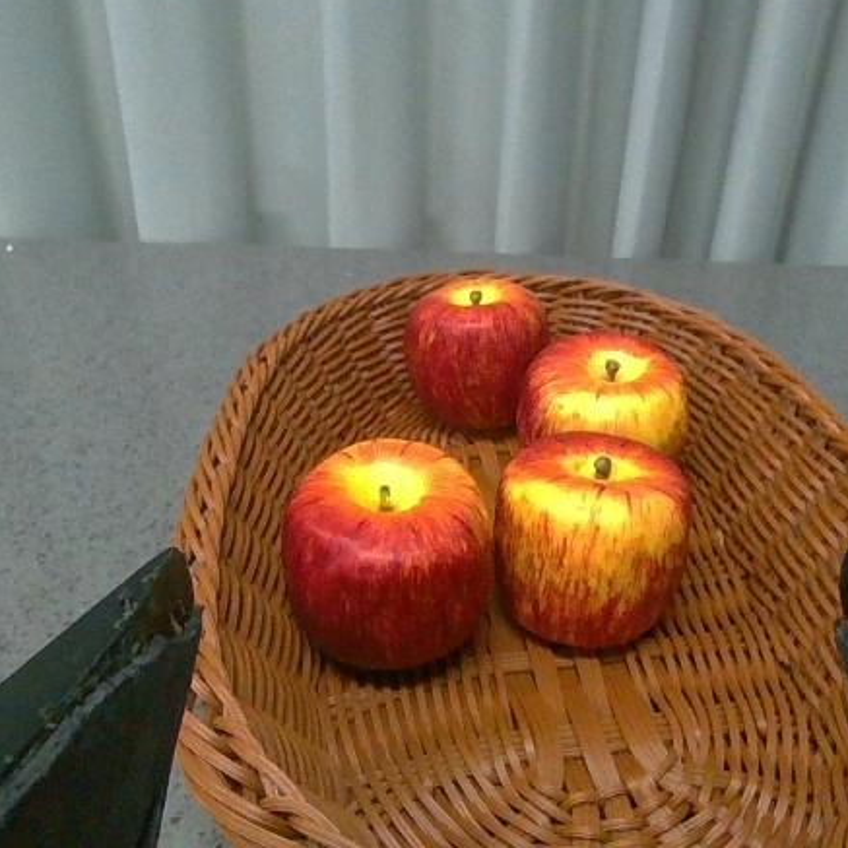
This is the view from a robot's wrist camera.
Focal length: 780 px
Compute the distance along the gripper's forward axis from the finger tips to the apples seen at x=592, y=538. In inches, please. 4.2 in forward.
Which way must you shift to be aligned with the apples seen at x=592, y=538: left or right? Right for the apples seen at x=592, y=538.
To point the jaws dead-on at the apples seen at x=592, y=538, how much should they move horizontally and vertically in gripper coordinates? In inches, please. Move 1.6 in right and 3.5 in down.
